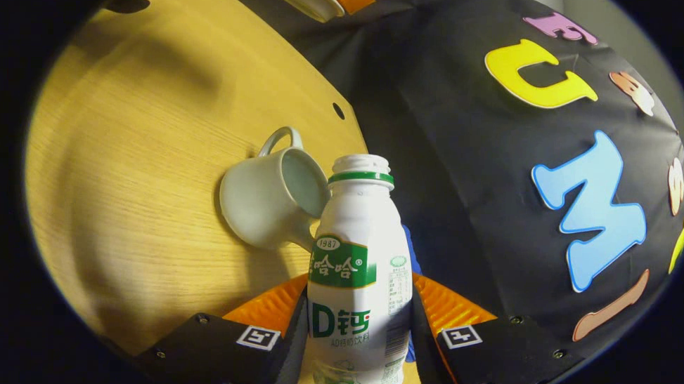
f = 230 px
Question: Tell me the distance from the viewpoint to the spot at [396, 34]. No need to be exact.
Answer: Around 51 centimetres.

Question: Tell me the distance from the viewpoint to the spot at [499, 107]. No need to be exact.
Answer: Around 41 centimetres.

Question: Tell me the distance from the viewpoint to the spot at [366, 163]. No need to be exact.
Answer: Around 12 centimetres.

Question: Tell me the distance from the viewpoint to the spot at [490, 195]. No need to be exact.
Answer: Around 40 centimetres.

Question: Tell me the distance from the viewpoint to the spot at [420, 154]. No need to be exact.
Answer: Around 52 centimetres.

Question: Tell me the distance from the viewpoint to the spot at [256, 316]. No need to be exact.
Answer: Around 8 centimetres.

